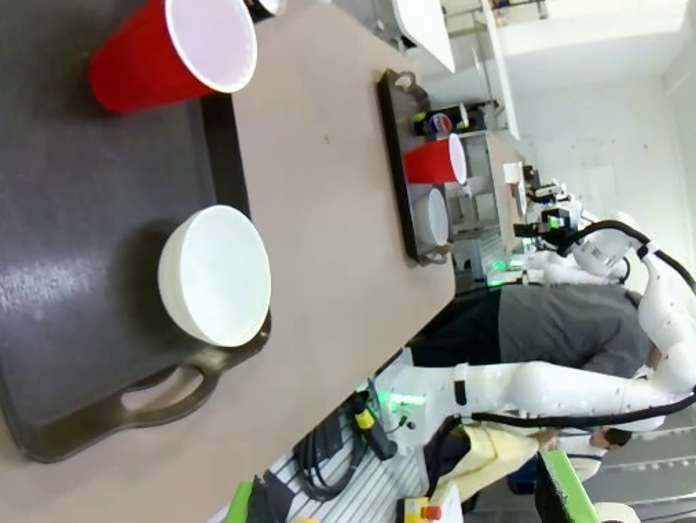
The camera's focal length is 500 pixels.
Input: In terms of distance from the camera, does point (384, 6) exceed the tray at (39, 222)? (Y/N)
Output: Y
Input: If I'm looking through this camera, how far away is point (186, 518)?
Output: 38.6 centimetres
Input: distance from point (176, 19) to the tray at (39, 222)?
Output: 16.7 centimetres
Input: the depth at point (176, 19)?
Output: 30.9 centimetres
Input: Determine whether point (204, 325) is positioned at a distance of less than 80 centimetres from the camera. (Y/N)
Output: Y
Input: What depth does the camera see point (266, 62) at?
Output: 58.0 centimetres
